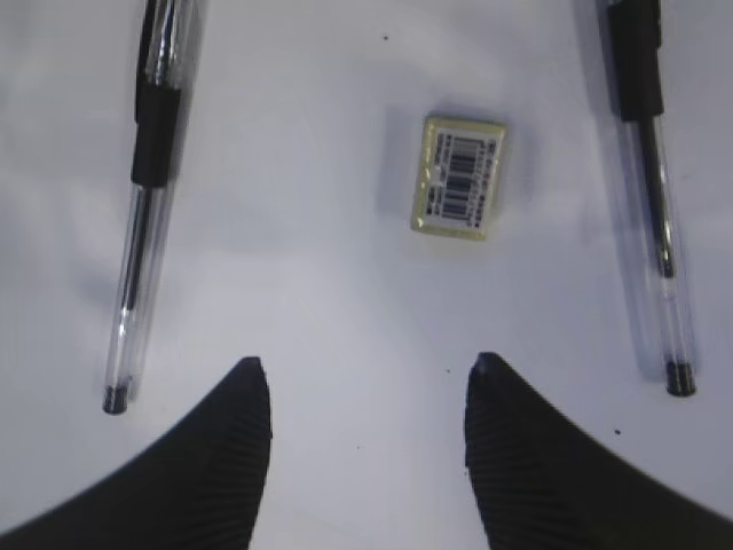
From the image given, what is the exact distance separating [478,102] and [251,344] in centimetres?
10.7

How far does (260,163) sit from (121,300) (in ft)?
0.228

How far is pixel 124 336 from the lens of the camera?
19.6cm

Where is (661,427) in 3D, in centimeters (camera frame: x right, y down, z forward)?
(9.3, 5.5, 17.9)

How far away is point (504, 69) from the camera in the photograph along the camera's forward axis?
0.155 metres

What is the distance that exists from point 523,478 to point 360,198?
104 mm

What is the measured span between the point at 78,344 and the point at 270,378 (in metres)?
0.071

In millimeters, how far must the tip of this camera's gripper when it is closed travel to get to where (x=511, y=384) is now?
34

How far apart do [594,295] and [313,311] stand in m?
0.088

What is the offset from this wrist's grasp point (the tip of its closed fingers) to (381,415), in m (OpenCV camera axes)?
(0.006, 0.030, 0.072)

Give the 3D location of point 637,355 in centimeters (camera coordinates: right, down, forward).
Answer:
(8.2, 3.1, 17.3)

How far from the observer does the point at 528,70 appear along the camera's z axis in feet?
0.505

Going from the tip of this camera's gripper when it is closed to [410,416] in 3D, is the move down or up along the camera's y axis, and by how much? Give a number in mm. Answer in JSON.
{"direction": "down", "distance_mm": 30}

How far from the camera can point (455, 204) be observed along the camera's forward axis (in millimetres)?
155

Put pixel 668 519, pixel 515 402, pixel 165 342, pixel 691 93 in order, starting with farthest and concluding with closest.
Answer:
pixel 165 342
pixel 691 93
pixel 515 402
pixel 668 519

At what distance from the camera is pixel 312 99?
164 mm

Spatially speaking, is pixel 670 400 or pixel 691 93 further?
pixel 670 400

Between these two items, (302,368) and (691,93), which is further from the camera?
(302,368)

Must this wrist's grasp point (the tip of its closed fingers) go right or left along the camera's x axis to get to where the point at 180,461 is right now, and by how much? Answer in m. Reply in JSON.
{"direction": "left", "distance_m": 0.025}

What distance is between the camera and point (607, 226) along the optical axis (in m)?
0.163

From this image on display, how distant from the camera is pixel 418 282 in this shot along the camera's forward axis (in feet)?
0.579

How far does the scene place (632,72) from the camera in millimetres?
144

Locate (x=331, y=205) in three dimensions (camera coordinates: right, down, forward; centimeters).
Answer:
(-1.2, -1.5, 17.3)

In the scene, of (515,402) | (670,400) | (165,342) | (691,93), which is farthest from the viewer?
(165,342)

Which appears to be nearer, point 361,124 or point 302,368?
point 361,124

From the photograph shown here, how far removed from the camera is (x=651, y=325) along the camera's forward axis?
0.170 metres

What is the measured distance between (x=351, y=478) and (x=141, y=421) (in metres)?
0.080
